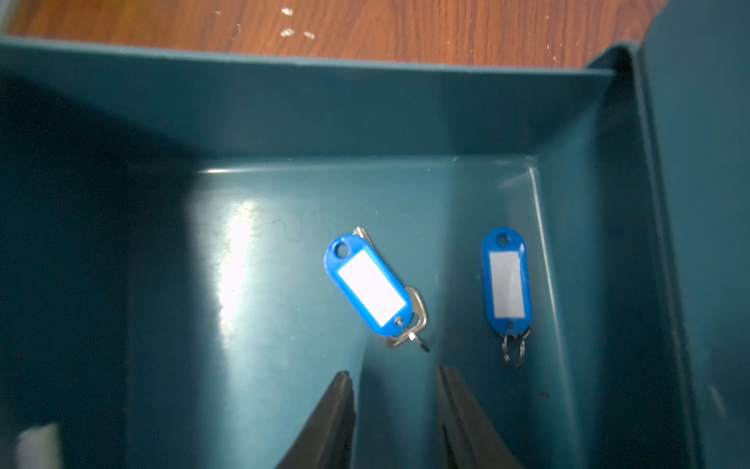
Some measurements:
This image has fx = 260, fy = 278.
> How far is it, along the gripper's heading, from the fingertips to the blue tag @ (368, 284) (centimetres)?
2.9 cm along the approach axis.
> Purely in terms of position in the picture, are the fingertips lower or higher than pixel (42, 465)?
In the picture, the fingertips appear higher than pixel (42, 465).
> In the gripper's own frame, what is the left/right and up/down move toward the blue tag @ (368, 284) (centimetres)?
Move 0.5 cm to the left and 2.0 cm up.
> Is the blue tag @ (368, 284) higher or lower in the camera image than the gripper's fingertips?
The blue tag @ (368, 284) is higher in the camera image.
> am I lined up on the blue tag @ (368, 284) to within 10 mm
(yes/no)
no
